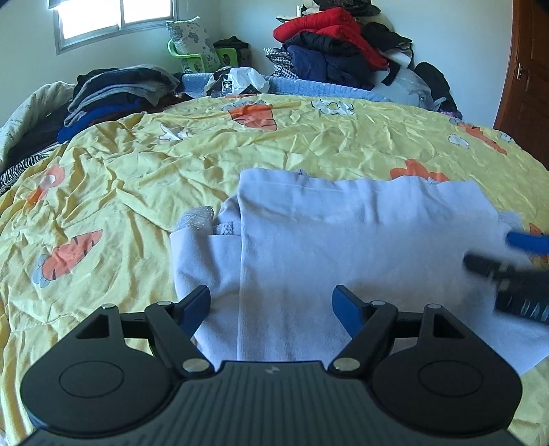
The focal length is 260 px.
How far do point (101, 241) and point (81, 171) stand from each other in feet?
0.59

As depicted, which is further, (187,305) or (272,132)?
(272,132)

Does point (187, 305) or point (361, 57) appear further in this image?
point (361, 57)

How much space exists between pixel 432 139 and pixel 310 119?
249mm

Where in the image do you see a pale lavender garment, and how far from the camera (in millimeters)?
[343, 233], 223 millimeters

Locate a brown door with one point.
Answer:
[525, 79]

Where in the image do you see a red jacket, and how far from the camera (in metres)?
(343, 30), 1.052 metres

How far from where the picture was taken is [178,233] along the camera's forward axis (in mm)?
192

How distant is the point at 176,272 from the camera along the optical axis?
0.572 feet

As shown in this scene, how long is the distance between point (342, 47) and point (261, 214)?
1.36 metres

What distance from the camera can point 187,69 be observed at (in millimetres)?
1629

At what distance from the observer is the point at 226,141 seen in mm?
352

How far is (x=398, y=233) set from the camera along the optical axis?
0.729 ft

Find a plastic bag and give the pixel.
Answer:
(236,80)

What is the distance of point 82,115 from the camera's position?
17.37 inches

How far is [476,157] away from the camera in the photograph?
0.38m

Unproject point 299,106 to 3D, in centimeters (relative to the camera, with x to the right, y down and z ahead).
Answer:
(5.7, -25.6, 49.7)

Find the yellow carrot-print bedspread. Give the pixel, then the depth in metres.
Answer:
(120, 178), 0.293 metres

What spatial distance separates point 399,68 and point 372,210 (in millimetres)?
1598

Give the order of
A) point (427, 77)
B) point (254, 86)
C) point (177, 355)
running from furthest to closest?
point (427, 77)
point (254, 86)
point (177, 355)

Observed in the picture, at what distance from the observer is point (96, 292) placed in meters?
0.17

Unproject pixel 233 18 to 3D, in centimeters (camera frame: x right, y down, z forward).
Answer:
(-38.1, -208.7, 191.1)
